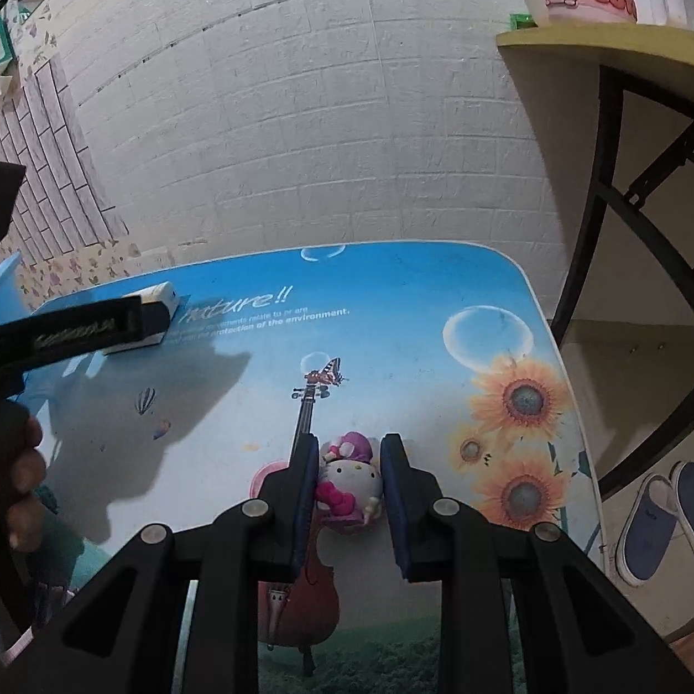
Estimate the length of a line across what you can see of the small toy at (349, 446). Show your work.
Real span ≈ 1.5 cm
Endpoints: (329, 446), (371, 447)
Span in the image = √((371 − 329)² + (447 − 446)²) = 42 px
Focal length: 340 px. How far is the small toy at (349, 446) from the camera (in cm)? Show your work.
Depth = focal length × real span ÷ span in the image = 340 × 1.5 ÷ 42 = 12.1 cm
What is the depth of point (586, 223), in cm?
45.9
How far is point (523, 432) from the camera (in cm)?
12.8
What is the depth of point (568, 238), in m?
0.593
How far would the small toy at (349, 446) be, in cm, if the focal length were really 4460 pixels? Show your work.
Depth = focal length × real span ÷ span in the image = 4460 × 1.5 ÷ 42 = 159.3 cm
